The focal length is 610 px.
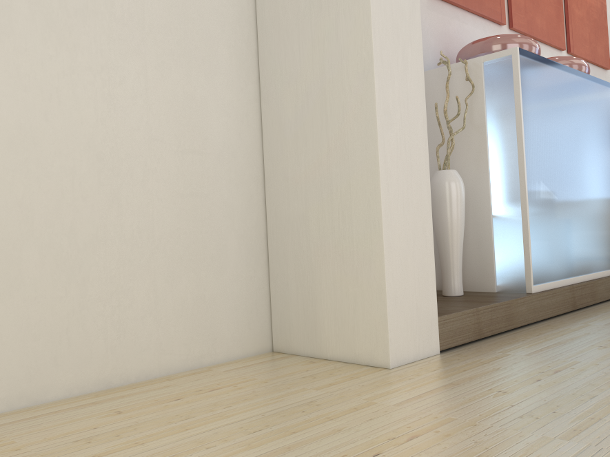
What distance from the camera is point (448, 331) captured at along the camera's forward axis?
274 centimetres

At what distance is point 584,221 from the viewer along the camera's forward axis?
3.95 metres

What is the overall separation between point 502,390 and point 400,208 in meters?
0.85

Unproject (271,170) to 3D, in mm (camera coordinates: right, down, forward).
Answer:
(-158, -279, 2931)

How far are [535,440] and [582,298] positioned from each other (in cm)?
252

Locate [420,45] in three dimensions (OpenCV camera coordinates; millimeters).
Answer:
(511, -813, 2691)

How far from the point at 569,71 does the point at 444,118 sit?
0.92 metres

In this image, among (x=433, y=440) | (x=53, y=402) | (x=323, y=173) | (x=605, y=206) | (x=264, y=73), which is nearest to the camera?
(x=433, y=440)

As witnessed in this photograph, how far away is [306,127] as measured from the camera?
108 inches

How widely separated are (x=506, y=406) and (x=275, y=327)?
133 cm

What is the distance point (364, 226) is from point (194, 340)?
0.89 metres

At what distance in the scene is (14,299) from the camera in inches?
85.4

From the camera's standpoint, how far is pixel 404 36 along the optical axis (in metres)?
2.61

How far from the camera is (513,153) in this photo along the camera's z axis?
11.3 ft

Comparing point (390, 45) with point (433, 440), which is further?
point (390, 45)

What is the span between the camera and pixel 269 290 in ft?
9.76

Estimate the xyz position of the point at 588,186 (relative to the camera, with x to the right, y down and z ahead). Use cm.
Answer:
(190, -28, 403)

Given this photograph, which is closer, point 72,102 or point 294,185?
point 72,102

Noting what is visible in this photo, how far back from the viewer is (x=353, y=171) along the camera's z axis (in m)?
2.56

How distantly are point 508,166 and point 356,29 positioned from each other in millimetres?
1429

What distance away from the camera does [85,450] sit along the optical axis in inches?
66.4

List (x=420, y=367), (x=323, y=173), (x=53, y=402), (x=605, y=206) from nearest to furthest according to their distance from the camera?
1. (x=53, y=402)
2. (x=420, y=367)
3. (x=323, y=173)
4. (x=605, y=206)

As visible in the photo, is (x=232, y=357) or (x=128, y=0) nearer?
(x=128, y=0)
